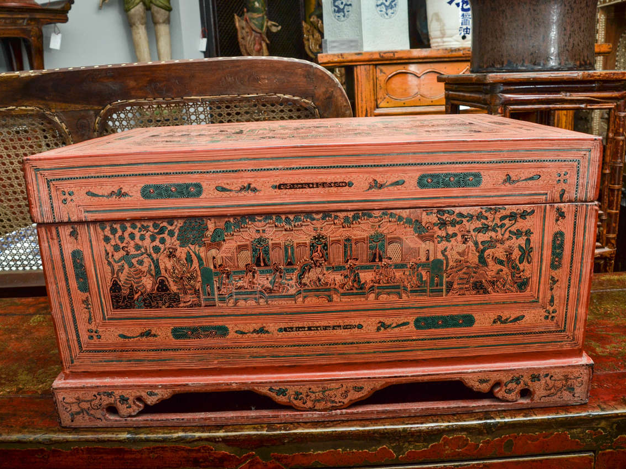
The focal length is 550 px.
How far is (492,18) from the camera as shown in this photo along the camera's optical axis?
1402 millimetres

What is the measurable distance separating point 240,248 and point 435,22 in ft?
6.48

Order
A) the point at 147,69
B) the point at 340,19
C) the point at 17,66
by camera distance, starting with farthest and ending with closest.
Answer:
1. the point at 17,66
2. the point at 340,19
3. the point at 147,69

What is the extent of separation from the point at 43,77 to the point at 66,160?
0.63 metres

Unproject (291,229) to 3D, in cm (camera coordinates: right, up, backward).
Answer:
(-3, 1, -66)

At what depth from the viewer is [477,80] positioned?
137 cm

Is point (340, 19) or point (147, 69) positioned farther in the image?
point (340, 19)

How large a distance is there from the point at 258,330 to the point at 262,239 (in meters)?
0.12

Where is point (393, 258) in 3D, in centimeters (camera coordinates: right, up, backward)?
(10, -3, -67)

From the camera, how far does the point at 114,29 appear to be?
12.4 feet

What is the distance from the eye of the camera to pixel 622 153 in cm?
149

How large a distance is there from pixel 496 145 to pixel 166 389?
0.50 m

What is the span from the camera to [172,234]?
66 centimetres

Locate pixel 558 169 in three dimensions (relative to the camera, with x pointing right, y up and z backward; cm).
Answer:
(29, 8, -65)

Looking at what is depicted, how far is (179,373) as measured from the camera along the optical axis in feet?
2.31

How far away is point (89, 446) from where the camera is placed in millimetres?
702

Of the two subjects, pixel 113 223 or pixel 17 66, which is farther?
pixel 17 66

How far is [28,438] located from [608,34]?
3035 millimetres

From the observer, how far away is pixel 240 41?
3.60 meters

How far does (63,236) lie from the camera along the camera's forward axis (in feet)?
2.16

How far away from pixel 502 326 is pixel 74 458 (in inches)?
22.6

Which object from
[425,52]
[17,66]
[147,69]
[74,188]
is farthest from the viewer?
[17,66]

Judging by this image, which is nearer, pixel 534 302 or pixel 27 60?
pixel 534 302
